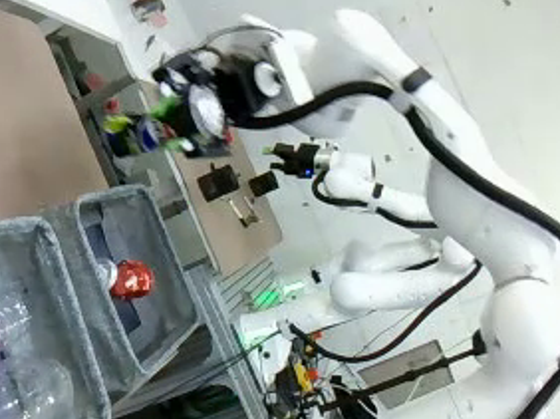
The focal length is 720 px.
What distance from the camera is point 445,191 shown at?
854 mm

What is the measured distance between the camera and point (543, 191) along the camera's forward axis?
11.424 feet

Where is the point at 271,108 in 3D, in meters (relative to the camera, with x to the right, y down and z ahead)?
(-0.009, -0.125, 0.887)

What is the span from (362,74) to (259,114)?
5.48 inches

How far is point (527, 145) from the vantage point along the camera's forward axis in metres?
3.48

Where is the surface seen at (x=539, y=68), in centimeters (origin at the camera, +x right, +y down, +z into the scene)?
(131.5, -72.4, 345.1)

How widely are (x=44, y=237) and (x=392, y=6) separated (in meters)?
3.13

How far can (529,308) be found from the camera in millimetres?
781

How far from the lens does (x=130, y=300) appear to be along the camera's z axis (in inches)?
39.41

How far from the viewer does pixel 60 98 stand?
1089 mm

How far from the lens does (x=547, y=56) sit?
3442mm

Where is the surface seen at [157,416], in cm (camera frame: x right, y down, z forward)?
(-40.3, 69.6, 233.8)

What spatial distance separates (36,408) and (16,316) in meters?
0.09

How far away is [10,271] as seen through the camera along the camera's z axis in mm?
674

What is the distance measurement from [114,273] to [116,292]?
0.106ft

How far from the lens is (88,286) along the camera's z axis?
76.3cm
